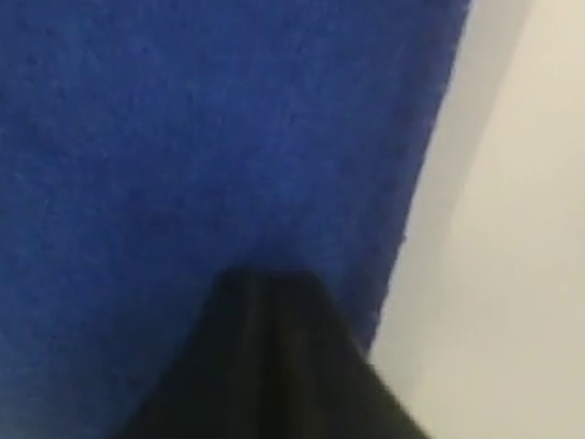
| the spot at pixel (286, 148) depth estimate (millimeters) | 127 |
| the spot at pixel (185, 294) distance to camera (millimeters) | 136 |
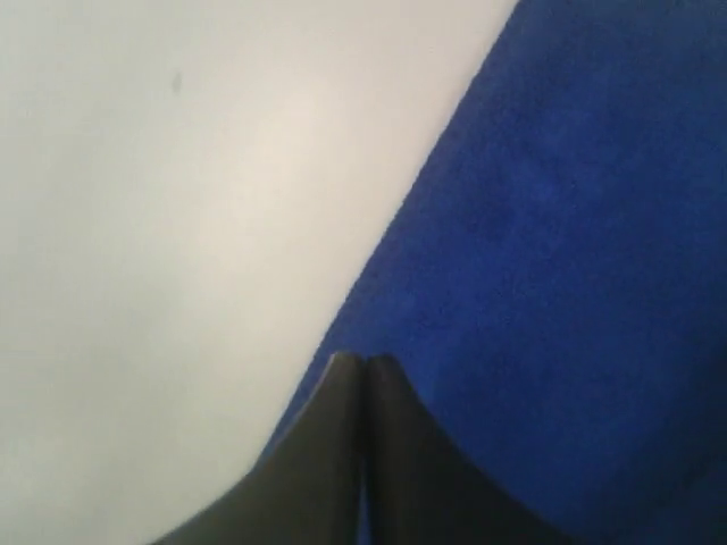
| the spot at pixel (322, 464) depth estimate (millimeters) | 76 |
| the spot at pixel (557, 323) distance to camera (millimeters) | 149 |
